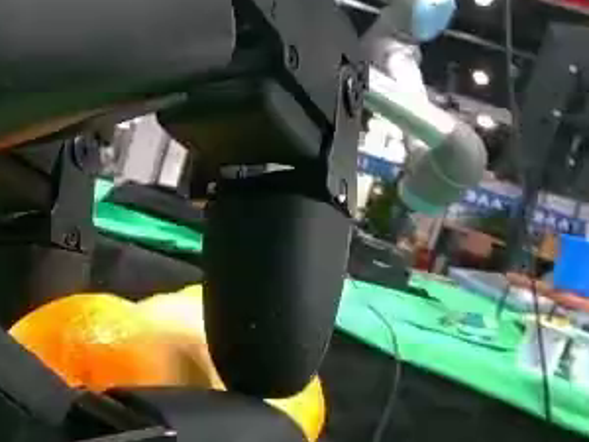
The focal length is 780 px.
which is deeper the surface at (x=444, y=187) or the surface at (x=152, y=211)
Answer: The surface at (x=444, y=187)
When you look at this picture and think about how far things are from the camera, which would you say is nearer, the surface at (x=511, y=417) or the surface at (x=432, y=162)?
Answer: The surface at (x=511, y=417)
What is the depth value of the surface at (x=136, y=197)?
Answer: About 102.3 cm
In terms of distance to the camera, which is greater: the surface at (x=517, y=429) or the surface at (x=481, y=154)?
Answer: The surface at (x=481, y=154)
